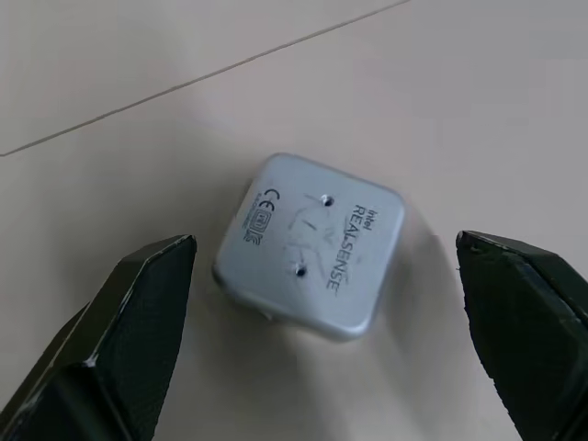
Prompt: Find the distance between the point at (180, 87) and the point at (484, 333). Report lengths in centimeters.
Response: about 13.2 centimeters

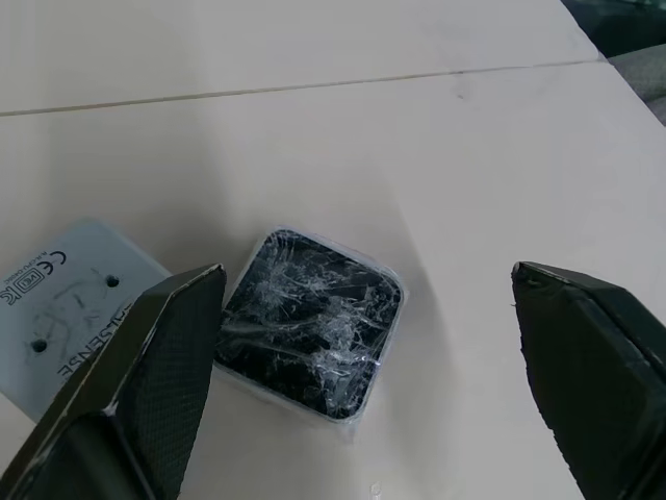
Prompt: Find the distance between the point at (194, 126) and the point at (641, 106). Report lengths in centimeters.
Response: about 23.6 centimeters

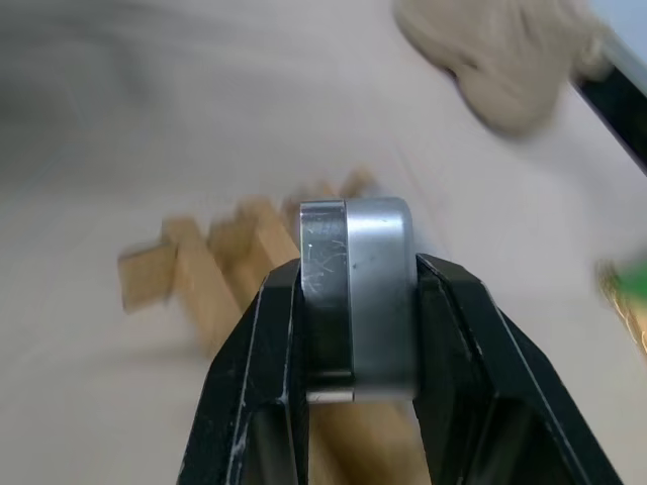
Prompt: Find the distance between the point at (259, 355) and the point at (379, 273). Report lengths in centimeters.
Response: about 3.0 centimeters

